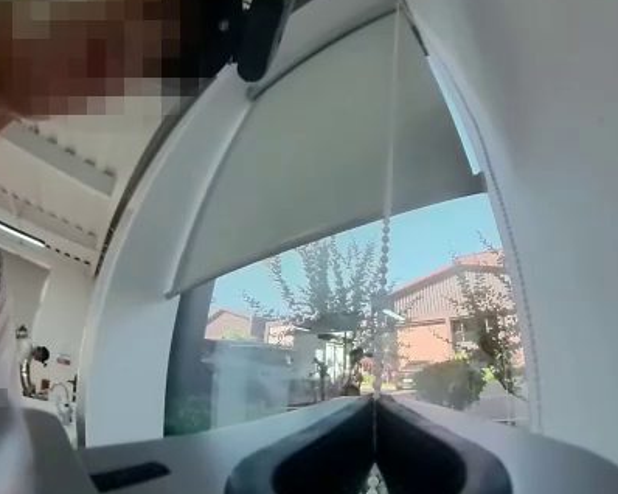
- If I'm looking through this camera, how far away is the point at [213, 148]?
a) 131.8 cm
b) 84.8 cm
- b) 84.8 cm
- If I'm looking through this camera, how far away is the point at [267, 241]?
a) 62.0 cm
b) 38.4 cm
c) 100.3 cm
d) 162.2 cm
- b) 38.4 cm
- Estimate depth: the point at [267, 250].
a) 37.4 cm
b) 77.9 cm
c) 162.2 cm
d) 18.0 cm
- a) 37.4 cm
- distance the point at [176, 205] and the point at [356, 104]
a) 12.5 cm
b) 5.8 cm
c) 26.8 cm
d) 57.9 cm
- d) 57.9 cm
